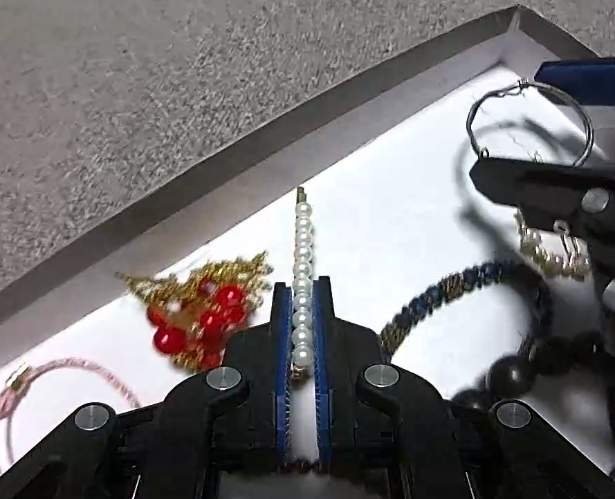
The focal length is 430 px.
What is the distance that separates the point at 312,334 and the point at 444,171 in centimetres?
8.4

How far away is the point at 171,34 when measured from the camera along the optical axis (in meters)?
0.21

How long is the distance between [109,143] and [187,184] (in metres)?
0.08

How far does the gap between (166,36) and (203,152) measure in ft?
0.32

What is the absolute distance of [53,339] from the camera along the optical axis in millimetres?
141

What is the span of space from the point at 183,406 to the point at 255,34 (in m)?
0.19

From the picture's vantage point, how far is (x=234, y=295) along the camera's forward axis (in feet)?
0.44

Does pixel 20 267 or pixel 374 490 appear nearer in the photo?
pixel 374 490

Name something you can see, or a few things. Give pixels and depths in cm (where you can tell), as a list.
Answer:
- tray (235, 155): 13.2 cm
- pearl strand (302, 259)

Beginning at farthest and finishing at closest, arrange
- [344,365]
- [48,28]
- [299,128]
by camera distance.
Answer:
[48,28], [299,128], [344,365]

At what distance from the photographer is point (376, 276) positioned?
0.467 feet

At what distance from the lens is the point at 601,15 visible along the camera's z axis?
0.20 meters

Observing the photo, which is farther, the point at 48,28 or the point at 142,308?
the point at 48,28

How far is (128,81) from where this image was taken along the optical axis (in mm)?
200

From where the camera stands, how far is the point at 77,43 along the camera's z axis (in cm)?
22.4

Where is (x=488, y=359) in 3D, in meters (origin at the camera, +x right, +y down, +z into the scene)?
(0.058, 0.037, 0.127)

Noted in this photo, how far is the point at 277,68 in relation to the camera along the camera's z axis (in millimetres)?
193

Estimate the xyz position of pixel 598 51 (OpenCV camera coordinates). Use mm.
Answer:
(167, -106, 181)
